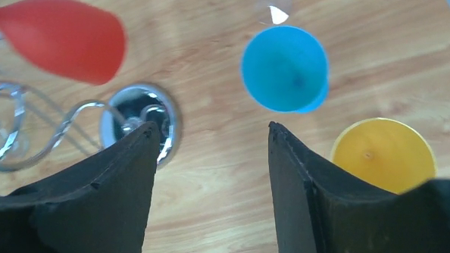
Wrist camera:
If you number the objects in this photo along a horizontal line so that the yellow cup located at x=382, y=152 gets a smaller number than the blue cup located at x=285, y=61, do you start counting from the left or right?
Right.
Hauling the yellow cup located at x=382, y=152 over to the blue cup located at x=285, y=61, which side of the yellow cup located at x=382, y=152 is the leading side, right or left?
Left.
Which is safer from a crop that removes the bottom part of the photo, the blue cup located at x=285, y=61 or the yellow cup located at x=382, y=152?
The blue cup.
